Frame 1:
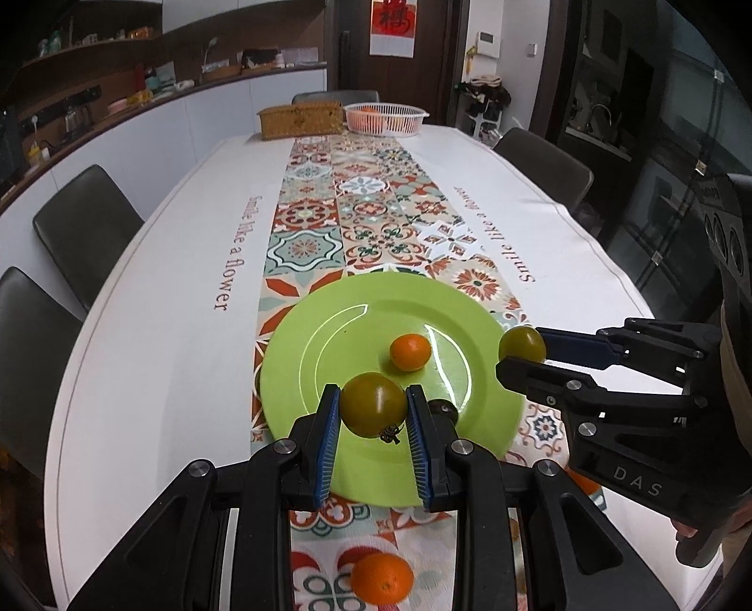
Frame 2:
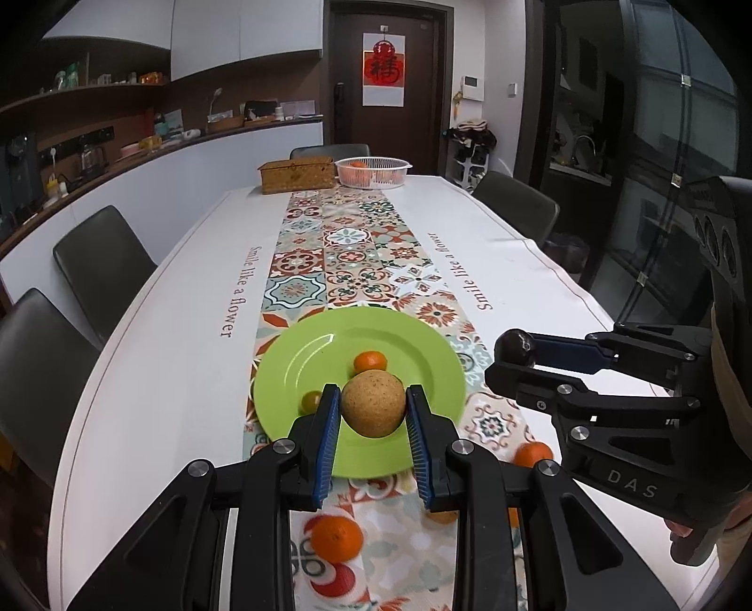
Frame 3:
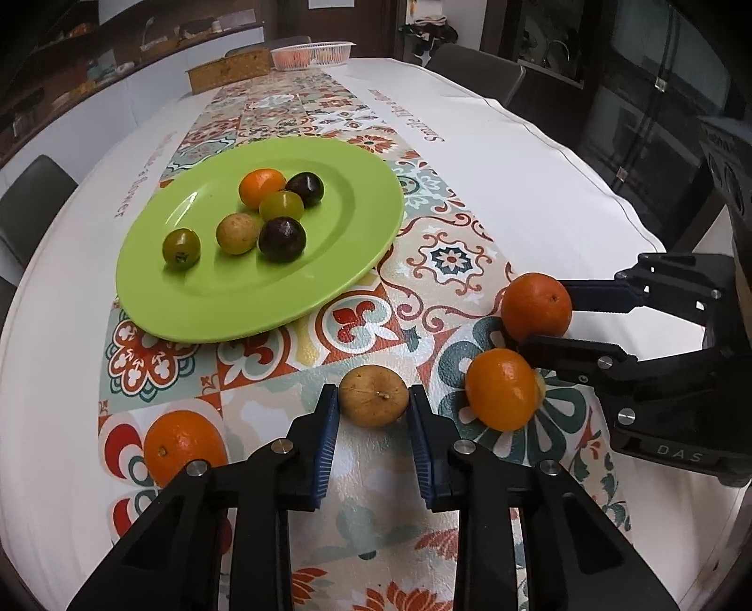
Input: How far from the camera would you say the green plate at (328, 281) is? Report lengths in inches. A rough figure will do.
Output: 6 inches
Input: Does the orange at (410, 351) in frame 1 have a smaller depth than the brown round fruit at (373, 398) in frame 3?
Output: no
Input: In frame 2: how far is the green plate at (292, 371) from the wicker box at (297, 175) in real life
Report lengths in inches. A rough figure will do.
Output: 31 inches
